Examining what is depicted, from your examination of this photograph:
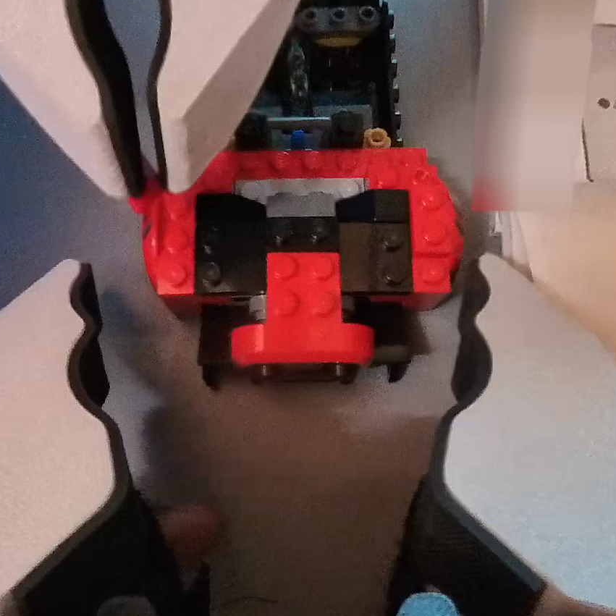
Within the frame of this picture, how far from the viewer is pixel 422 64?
170mm

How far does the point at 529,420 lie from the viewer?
0.084 metres

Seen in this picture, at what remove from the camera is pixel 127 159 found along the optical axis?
0.097m

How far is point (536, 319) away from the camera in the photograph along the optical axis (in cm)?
10.3

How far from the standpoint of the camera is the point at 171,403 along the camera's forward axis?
142mm

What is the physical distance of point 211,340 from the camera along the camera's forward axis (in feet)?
0.440

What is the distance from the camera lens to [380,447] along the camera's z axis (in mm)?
141

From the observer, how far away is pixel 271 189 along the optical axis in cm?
13.9

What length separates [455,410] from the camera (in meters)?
0.085
